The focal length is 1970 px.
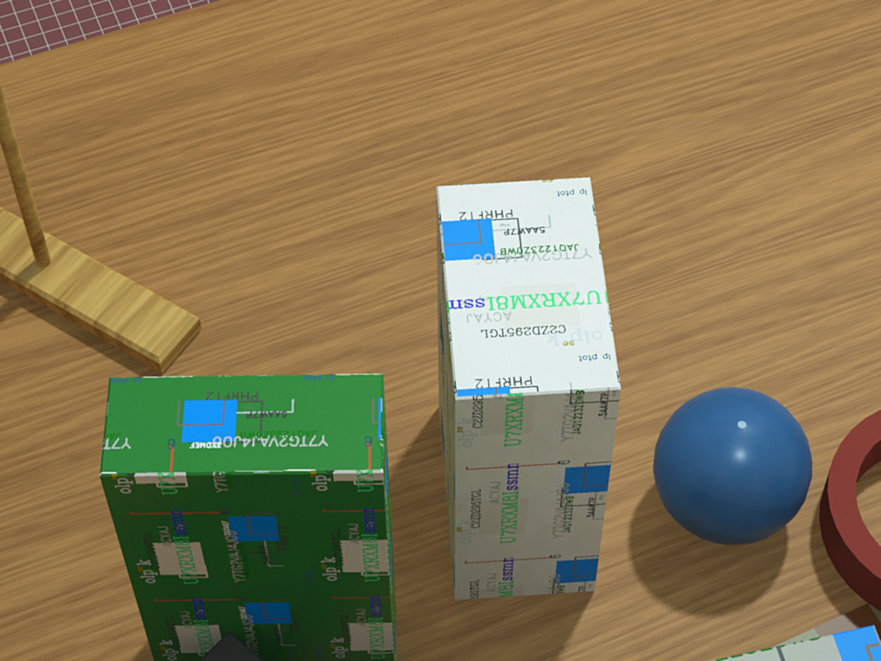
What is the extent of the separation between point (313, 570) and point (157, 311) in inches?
8.95

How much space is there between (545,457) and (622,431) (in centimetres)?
14.7

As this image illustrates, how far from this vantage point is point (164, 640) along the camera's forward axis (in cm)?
76.3

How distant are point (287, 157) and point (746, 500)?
30.5cm

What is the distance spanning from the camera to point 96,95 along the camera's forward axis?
3.264ft

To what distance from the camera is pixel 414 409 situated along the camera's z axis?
88.9cm

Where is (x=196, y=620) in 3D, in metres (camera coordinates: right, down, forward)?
(-0.093, 0.110, 0.749)

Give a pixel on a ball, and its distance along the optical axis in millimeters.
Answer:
[733, 466], 799 millimeters

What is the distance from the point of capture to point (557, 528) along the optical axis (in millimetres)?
788

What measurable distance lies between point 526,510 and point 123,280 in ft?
0.81

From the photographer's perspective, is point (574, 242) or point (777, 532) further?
point (777, 532)

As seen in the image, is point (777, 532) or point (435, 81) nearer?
point (777, 532)

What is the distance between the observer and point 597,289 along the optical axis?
2.392ft

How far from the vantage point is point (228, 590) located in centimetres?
72.9

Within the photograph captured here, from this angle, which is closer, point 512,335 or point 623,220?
point 512,335

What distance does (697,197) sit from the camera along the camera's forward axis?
95.6 centimetres

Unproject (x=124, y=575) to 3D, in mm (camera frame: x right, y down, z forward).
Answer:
(-135, 105, 842)

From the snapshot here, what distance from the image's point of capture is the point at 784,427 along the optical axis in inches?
31.92
